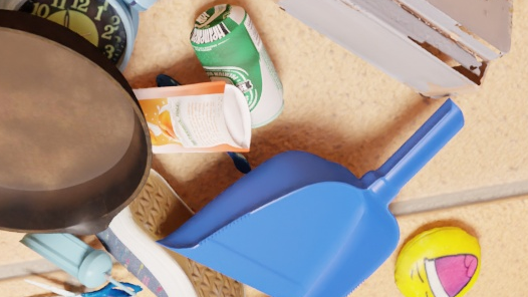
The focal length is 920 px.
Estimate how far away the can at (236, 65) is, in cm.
77.1
